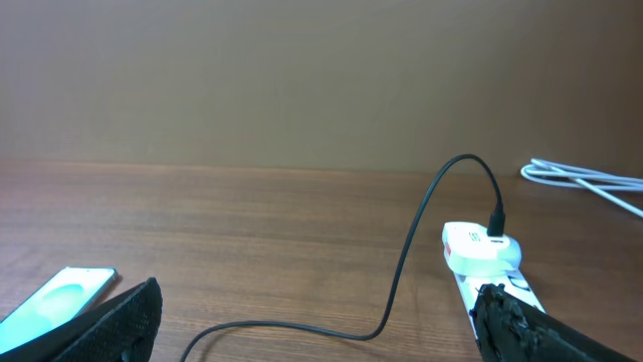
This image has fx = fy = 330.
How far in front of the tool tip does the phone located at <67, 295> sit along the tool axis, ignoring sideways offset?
Close to 18.3 cm.
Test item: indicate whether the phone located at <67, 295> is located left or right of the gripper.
Going by the photo, left.
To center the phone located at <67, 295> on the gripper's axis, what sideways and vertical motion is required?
You'd move 26.3 cm left and 17.8 cm down.
